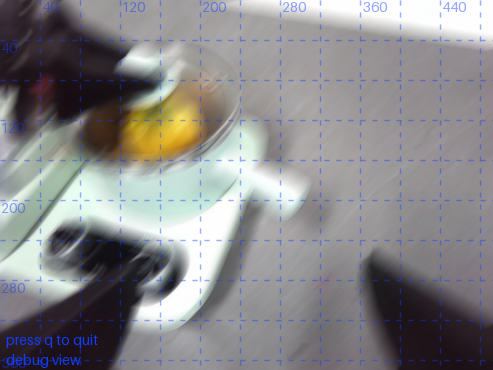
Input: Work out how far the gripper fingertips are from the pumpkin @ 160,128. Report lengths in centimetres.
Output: ~27 cm.
